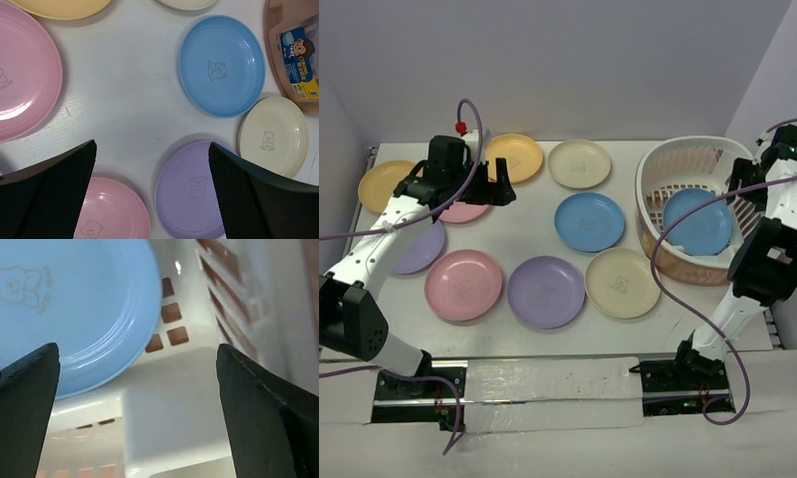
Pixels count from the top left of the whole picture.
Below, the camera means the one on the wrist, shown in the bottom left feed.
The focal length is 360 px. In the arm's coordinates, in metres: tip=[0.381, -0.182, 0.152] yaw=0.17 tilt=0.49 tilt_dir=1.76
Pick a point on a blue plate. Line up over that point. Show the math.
Blue plate: at (6, 263)
Where the gripper would land: (144, 281)
Gap right in the picture ≈ -0.091 m
Gap up in the picture ≈ 0.012 m
Picture right, in the arm's axes = (cos(yaw), sin(yaw)) = (cos(0.17), sin(0.17)) = (0.986, 0.169)
Picture up, in the arm's axes = (-sin(yaw), cos(yaw)) = (-0.169, 0.986)
Move = gap right · picture right + gap up · picture up = -0.091 · (0.986, 0.169) + 0.012 · (-0.169, 0.986) = (-0.092, -0.004) m
Target = tip + move = (0.381, -0.182) + (-0.092, -0.004) = (0.289, -0.186) m
Distance to move = √((-0.092)² + (-0.004)²) = 0.092 m
Lined up before moving (within 0.02 m)? 0.092 ≥ 0.02, so no
